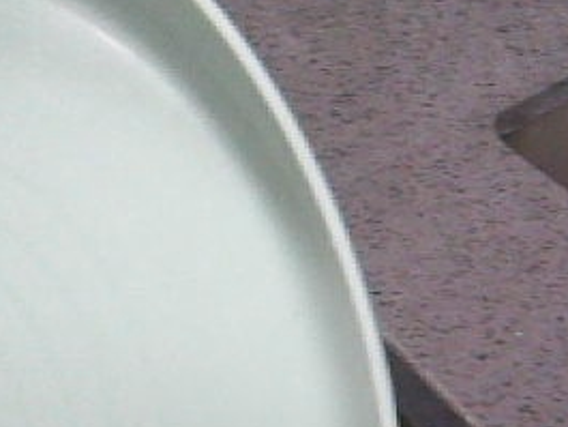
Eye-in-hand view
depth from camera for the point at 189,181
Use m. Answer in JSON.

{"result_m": 0.152}

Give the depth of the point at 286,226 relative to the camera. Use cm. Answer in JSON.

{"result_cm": 14.6}

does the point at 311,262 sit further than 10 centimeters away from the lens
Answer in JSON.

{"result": true}

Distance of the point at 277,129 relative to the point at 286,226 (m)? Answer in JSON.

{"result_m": 0.017}

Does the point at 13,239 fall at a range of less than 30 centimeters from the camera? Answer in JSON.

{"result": true}

